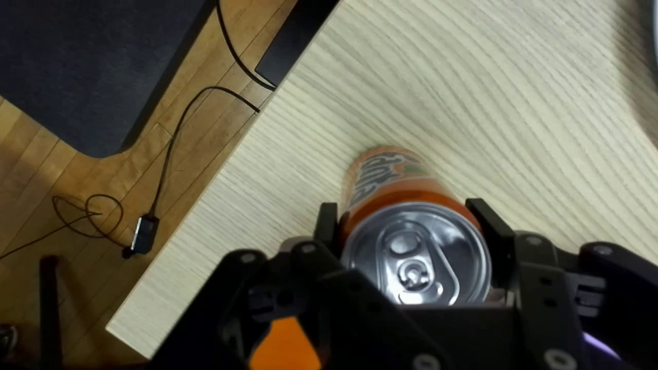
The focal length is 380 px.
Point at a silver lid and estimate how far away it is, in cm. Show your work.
Pixel: (414, 245)
Edge pixels: (343, 252), (488, 254)
Apparent span = √((488 − 343)² + (254 − 252)²) = 145 px
True span ≈ 5.3 cm
Depth = focal length × true span ÷ apparent span = 380 × 5.3 ÷ 145 = 13.9 cm
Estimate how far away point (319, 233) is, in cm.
13.7
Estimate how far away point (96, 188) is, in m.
1.08
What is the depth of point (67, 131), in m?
0.23
